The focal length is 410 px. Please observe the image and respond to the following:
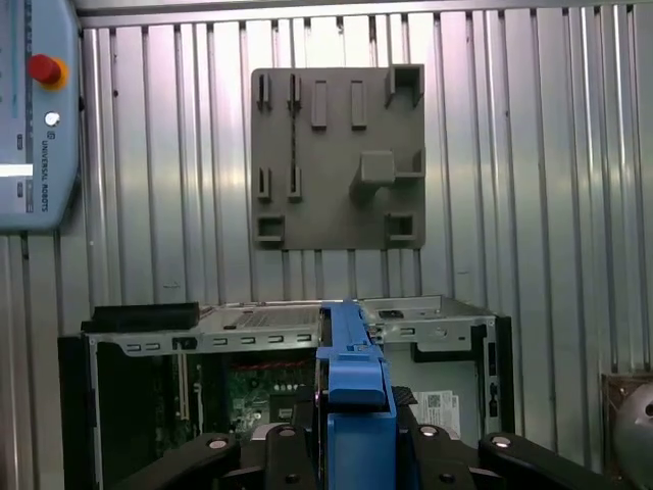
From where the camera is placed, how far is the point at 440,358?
33.3cm

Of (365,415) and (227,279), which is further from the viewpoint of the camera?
(227,279)

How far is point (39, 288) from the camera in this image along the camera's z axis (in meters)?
0.49

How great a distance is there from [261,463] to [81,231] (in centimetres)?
48.6

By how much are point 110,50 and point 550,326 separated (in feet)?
2.10

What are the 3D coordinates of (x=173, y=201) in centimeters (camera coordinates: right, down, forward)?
(-18.4, -5.9, 49.4)

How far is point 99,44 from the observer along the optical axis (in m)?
0.49

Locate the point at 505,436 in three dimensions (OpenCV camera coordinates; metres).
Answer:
(0.050, 0.051, 0.110)

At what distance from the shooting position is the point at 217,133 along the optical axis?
1.623 feet

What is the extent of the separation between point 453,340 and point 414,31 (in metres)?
0.38

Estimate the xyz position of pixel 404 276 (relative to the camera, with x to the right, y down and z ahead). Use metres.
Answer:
(0.098, 0.032, 0.494)

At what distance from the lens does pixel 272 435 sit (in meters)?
0.11

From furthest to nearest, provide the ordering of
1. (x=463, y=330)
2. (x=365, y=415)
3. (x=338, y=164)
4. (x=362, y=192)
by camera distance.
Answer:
(x=338, y=164) > (x=362, y=192) > (x=463, y=330) > (x=365, y=415)

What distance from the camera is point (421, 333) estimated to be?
32.1cm

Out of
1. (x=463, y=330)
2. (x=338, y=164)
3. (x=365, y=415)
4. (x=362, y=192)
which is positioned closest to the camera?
(x=365, y=415)

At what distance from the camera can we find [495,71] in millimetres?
497

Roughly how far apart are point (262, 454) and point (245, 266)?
0.40m

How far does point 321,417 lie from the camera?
0.13 m

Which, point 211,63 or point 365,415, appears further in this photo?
point 211,63

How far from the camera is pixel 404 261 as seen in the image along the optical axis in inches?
19.46

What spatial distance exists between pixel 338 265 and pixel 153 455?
1.005ft

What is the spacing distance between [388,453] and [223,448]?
0.162 feet

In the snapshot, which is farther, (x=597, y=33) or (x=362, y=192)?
(x=597, y=33)
